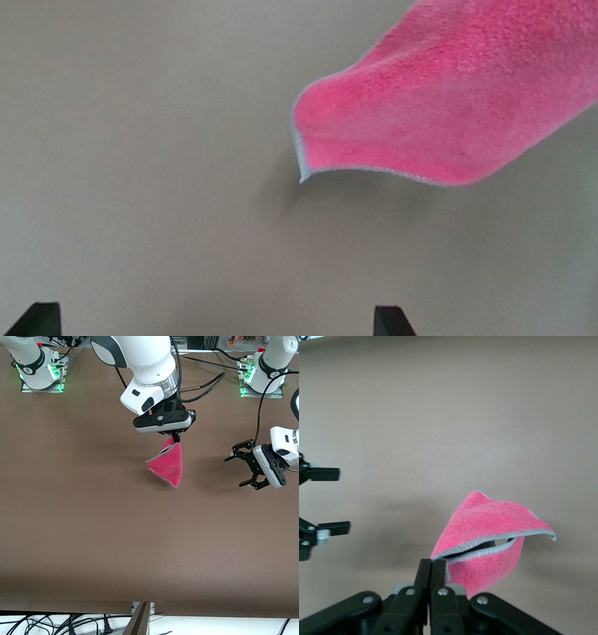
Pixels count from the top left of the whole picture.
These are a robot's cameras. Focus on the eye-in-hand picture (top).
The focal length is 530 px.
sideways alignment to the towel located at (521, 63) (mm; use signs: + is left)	-142
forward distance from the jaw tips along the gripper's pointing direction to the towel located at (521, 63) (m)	0.103
